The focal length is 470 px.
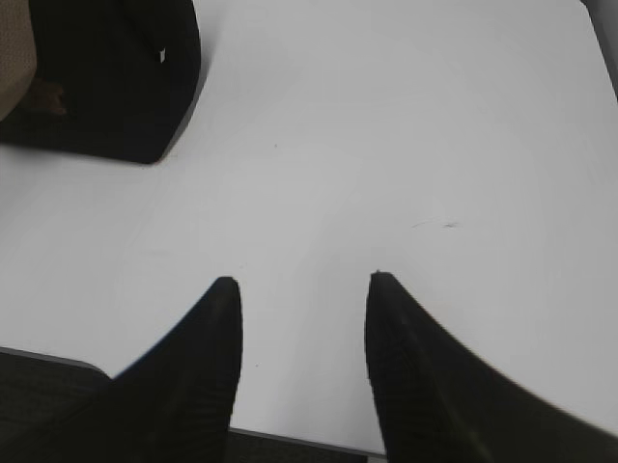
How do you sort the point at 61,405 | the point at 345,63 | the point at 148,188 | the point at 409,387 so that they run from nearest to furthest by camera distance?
the point at 409,387, the point at 61,405, the point at 148,188, the point at 345,63

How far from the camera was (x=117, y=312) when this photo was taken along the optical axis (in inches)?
13.60

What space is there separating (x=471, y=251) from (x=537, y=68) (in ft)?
0.774

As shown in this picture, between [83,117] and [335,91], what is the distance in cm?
22.9

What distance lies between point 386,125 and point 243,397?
0.269 m

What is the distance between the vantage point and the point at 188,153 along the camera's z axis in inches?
16.73

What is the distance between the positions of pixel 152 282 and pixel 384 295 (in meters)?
0.289

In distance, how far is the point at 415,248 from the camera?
0.376m

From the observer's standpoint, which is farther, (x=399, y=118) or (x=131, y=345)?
(x=399, y=118)

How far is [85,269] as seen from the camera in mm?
363

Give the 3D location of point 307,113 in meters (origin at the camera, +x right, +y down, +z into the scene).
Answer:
(-0.003, -0.096, 0.453)

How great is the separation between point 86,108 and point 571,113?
43.7 centimetres

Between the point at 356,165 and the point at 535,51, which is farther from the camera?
the point at 535,51

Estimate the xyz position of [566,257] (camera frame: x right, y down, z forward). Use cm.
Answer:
(20.0, 3.4, 37.5)

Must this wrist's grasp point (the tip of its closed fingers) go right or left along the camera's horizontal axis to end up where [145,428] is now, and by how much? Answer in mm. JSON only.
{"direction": "left", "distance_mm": 20}

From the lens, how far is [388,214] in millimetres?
393

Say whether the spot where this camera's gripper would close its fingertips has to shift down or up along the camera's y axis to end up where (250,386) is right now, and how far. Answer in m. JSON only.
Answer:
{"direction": "down", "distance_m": 0.090}

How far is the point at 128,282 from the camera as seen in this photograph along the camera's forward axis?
0.358 meters

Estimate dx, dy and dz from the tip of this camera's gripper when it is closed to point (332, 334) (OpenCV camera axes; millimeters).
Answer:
(17, 61, 217)

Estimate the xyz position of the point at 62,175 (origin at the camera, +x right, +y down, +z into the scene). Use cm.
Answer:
(-21.4, -3.4, 41.1)

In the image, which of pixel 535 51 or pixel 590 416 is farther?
pixel 535 51

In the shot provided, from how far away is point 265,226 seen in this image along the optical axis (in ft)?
1.265

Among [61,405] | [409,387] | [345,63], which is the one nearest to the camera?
[409,387]

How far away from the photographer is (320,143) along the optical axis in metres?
0.434

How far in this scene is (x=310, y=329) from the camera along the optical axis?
13.38 inches

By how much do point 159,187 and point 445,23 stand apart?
0.357 m

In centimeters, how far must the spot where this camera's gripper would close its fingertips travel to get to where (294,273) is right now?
24.3
